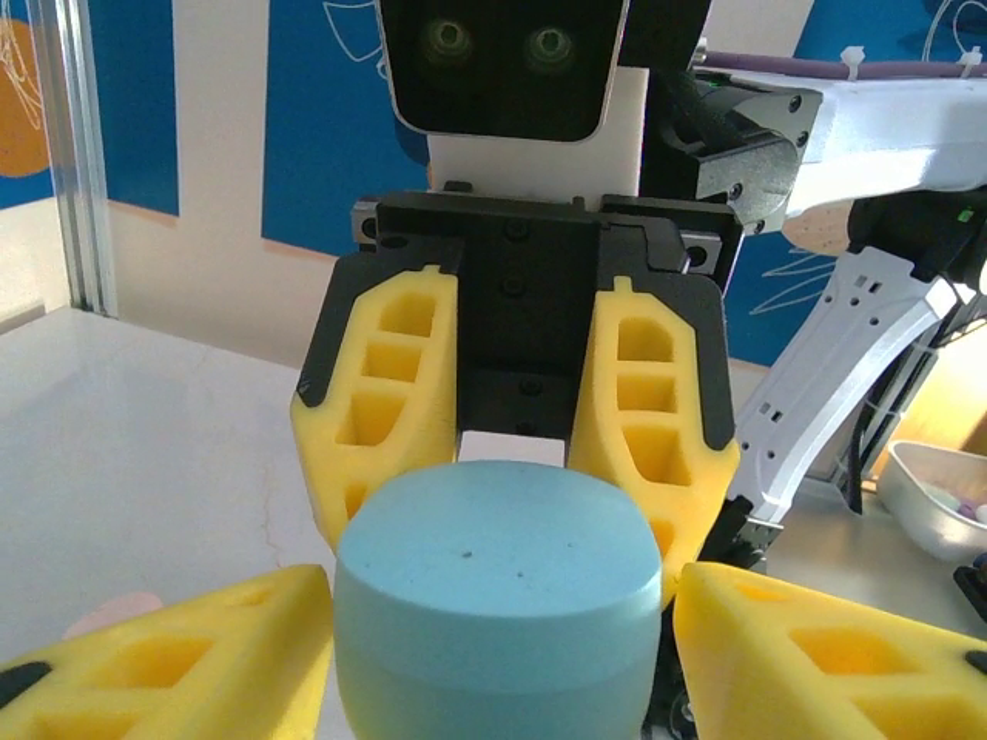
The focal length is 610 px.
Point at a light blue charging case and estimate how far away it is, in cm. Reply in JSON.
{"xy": [498, 600], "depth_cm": 6.6}
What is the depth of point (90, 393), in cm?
62.5
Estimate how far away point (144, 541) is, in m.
0.478
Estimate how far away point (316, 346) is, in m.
0.113
